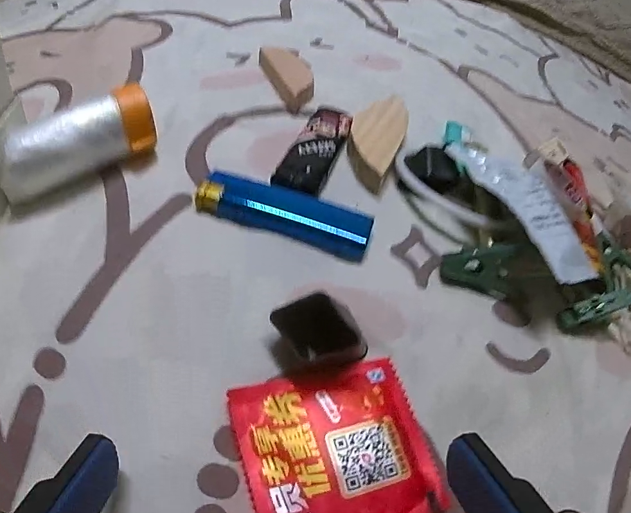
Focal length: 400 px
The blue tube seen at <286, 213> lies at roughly 17.9cm from the camera.
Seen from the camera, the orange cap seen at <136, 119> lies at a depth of 18.2cm.
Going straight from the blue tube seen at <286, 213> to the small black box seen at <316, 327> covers 6.6cm.
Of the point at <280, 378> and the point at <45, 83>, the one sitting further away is the point at <45, 83>.
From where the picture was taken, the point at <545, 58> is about 49.0cm away.
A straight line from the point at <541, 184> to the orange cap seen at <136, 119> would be 22.1cm long.
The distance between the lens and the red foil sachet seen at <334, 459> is 11.9cm.
